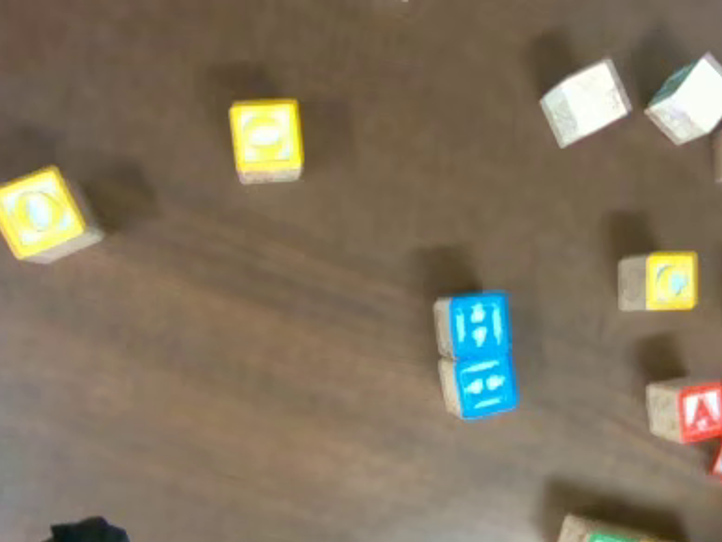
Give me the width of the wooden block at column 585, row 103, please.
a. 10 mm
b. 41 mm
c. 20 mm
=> b
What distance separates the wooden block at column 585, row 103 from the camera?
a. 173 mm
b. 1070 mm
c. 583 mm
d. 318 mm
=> d
